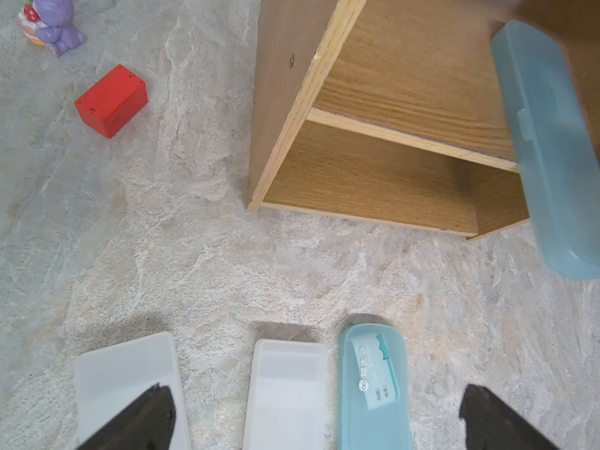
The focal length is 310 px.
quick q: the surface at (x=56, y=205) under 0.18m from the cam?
No
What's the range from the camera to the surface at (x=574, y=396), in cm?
40.7cm
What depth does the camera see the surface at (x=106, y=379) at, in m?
0.237m
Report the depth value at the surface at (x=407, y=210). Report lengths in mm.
373mm
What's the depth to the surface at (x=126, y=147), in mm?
315mm
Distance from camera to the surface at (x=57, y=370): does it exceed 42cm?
No
